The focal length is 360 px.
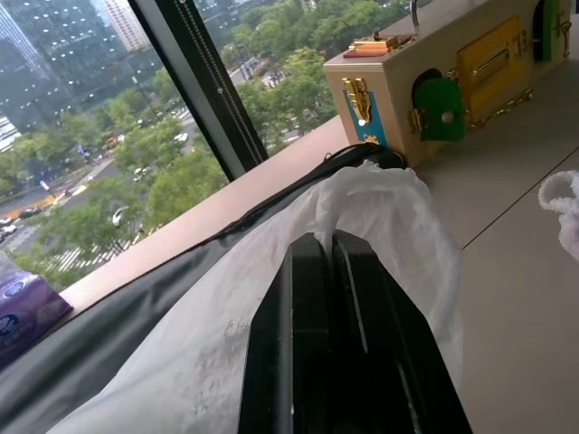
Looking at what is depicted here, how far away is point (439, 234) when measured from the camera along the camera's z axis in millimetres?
125

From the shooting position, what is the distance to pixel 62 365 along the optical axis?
1.115ft

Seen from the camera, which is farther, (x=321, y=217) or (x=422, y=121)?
(x=422, y=121)

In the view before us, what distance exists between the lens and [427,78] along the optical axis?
386mm

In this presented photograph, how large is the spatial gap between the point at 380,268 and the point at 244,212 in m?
0.422

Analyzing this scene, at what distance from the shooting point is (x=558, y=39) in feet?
1.448

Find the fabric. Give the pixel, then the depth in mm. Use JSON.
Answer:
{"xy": [384, 212], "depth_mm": 126}

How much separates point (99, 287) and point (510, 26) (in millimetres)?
625

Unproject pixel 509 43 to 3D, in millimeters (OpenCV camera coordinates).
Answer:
(260, -211, 420)

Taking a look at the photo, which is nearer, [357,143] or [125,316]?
[125,316]

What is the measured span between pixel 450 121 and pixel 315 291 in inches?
14.26

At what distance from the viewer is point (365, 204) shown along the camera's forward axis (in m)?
0.125

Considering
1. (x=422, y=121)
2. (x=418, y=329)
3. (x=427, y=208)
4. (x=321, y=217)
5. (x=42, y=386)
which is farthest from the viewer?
(x=422, y=121)

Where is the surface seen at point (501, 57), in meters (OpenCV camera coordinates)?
(0.251, -0.195, 0.421)

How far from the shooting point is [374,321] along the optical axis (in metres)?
0.064

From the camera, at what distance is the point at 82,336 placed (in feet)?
1.190

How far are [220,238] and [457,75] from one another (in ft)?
1.093

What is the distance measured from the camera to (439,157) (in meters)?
0.421
